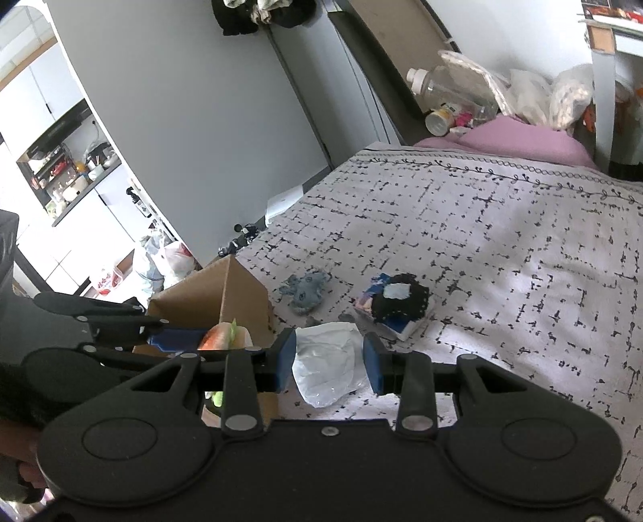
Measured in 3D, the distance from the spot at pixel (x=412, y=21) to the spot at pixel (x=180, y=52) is 1.000 metres.
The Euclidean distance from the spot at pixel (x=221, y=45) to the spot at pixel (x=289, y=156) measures 0.713 metres.
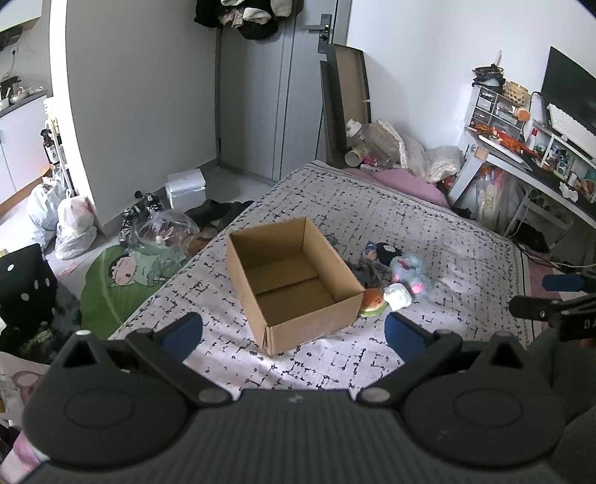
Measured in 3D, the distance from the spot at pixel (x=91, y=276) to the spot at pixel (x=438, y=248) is 1.337 metres.
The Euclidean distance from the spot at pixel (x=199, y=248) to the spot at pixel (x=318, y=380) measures 0.959 metres.
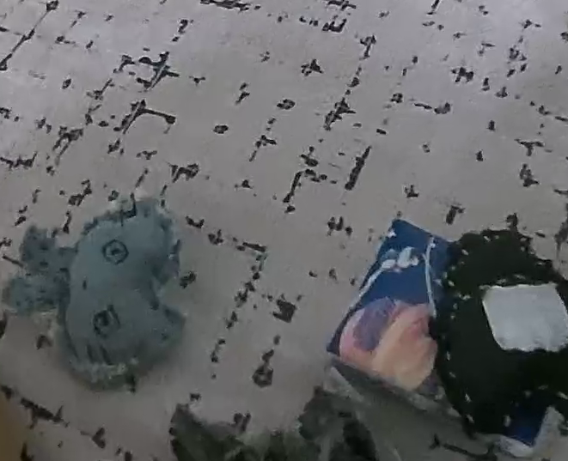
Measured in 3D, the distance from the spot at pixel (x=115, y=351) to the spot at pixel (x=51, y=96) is 0.135 metres.
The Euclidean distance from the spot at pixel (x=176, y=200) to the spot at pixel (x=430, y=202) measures 0.097 metres.
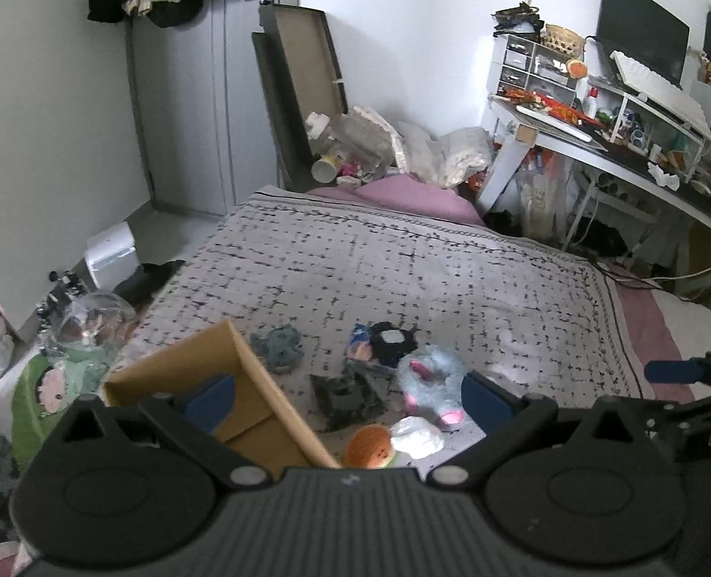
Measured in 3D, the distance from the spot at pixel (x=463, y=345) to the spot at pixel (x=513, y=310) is 0.120 metres.
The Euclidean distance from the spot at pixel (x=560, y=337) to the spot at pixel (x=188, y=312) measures 0.545 metres.
